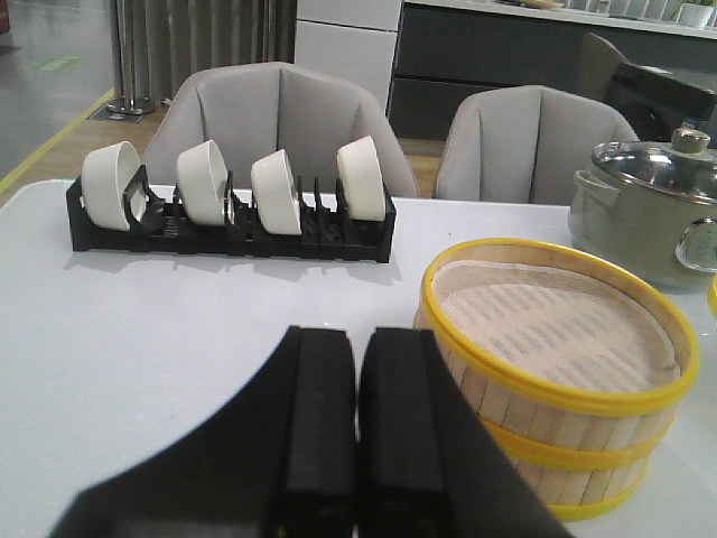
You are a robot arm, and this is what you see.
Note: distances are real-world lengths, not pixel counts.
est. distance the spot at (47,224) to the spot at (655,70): 219.5 cm.
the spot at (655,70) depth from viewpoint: 214.0 cm.
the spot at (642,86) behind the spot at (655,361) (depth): 173.2 cm.
